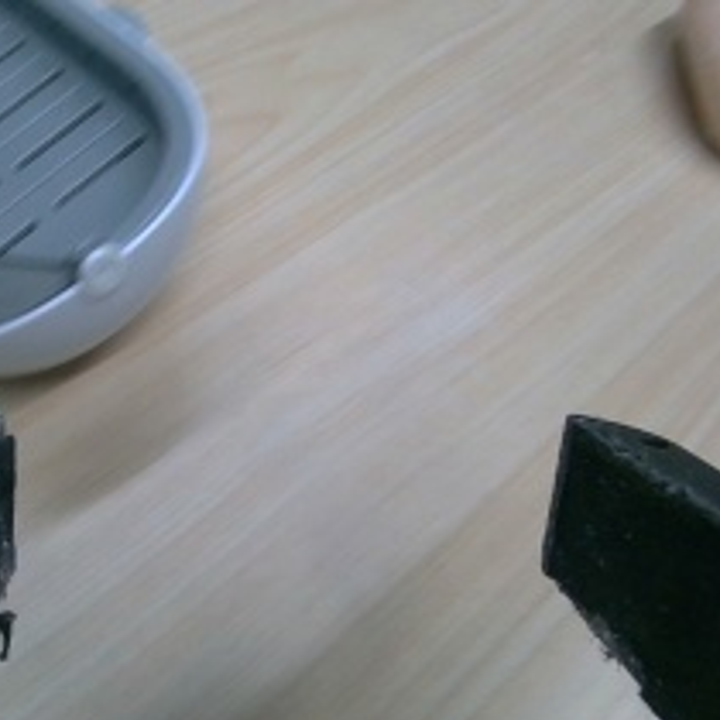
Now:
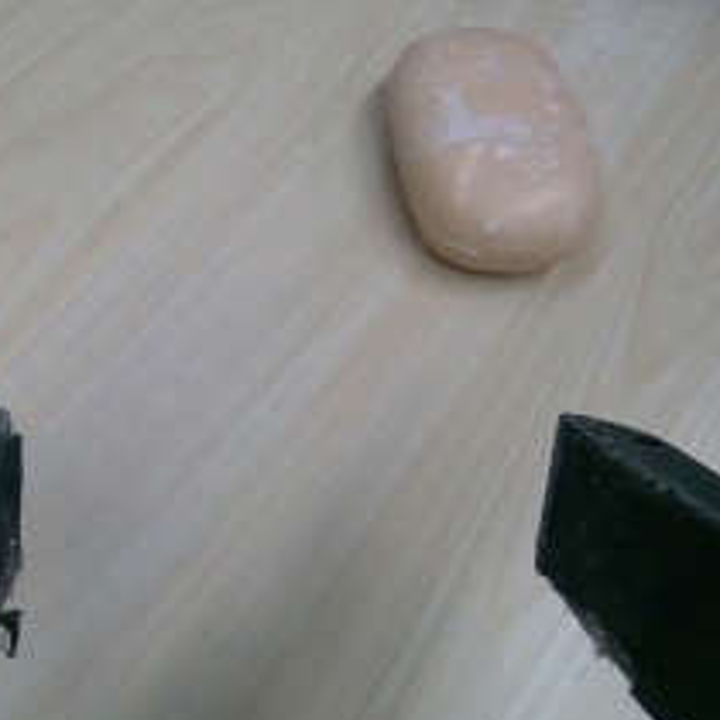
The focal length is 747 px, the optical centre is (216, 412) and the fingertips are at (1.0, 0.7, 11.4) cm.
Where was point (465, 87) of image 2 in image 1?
out of view
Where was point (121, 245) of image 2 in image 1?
[425, 100]
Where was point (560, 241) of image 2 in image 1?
out of view
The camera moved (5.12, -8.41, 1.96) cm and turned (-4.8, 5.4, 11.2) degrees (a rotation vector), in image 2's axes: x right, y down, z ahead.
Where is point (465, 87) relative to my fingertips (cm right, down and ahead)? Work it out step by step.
In image 1: out of view, so can't triangulate
Estimated depth: about 21.6 cm
Right of the camera = (x - centre x) * depth / focal length = (465 - 216) * 21.6 / 747 = 7.2 cm
Down from the camera = (y - centre y) * depth / focal length = (87 - 412) * 21.6 / 747 = -9.4 cm
Offset = (right, down, depth) - fingertips = (7.2, -9.4, 21.6) - (1.0, 0.7, 11.4) = (6.2, -10.1, 10.2) cm
Would the fingertips close on that exact spot? no
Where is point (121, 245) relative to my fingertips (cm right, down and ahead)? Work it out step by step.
In image 1: (425, 100)
Lens distortion: small
With the camera's turn undone = (425, 100) rotated by (4.8, -5.4, -11.2) degrees = (287, 1)
Disparity in y = 1 - 245 = -244 px
Pixels from centre = 1 - 412 = -411 px
Depth = (focal length * move down - pixels from centre * move ahead) / disparity = (747 * (-8.41) - (-411) * 1.96) / (-244) = (-6282.27 - (-805.56)) / (-244) = -5476.71 / (-244) = 22.4 cm
Right of the camera = (x - centre x) * depth / focal length = (121 - 216) * 22.4 / 747 = -2.8 cm
Down from the camera = (y - centre y) * depth / focal length = (245 - 412) * 22.4 / 747 = -5.0 cm
Offset = (right, down, depth) - fingertips = (-2.8, -5.0, 22.4) - (1.0, 0.7, 11.4) = (-3.8, -5.7, 11.0) cm
Would the fingertips close on that exact spot? no
